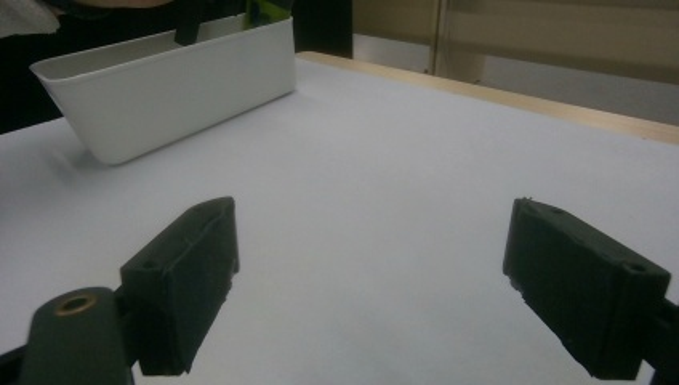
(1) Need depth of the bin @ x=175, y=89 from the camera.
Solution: Roughly 14.4 in.
